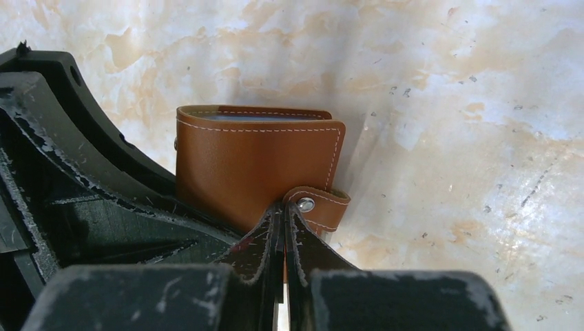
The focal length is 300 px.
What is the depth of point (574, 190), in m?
0.125
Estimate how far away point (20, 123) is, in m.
0.076
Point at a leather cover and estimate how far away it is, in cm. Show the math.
Pixel: (254, 161)
Edges: (176, 166), (334, 171)
Span in pixels = √((334 − 176)² + (171 − 166)²) = 158 px
Actual span ≈ 7.3 cm
Depth = focal length × actual span / span in pixels = 300 × 7.3 / 158 = 13.9 cm
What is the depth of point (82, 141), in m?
0.097
